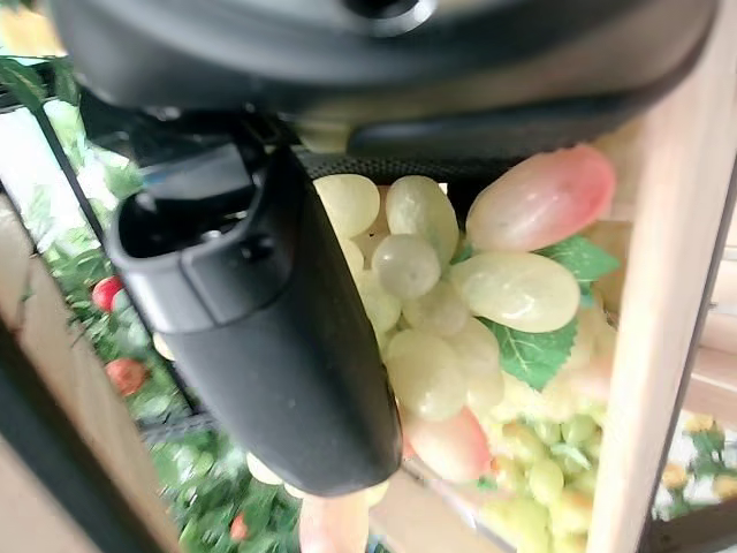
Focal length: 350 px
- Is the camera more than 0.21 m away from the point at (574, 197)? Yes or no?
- No.
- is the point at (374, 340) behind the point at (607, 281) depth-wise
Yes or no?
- No.
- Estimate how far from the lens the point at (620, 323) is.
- 0.099 m.
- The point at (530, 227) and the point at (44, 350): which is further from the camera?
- The point at (44, 350).
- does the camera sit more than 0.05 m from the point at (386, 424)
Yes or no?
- Yes.
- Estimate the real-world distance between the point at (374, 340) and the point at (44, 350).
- 0.228 m.
